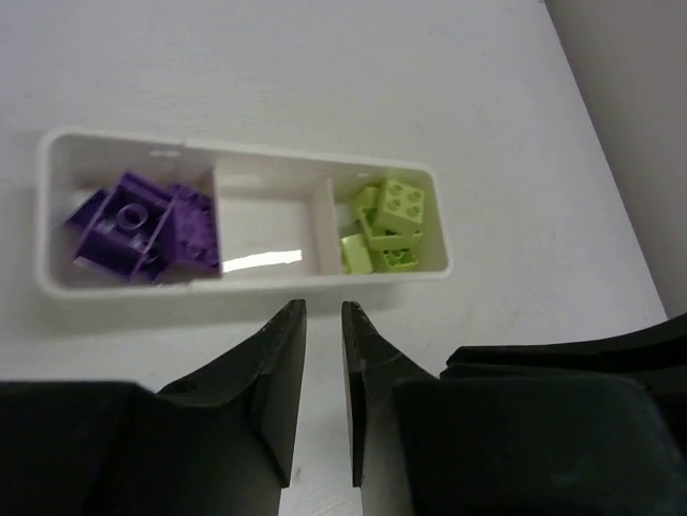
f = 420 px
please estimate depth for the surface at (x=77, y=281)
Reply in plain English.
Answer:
Relative to the camera, the surface at (x=77, y=281) sits at a depth of 243 mm.
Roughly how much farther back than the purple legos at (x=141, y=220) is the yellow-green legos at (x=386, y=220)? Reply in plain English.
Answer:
The depth gap between the purple legos at (x=141, y=220) and the farther yellow-green legos at (x=386, y=220) is 89 mm.
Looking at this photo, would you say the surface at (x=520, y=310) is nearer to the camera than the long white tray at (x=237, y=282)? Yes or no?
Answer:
No.
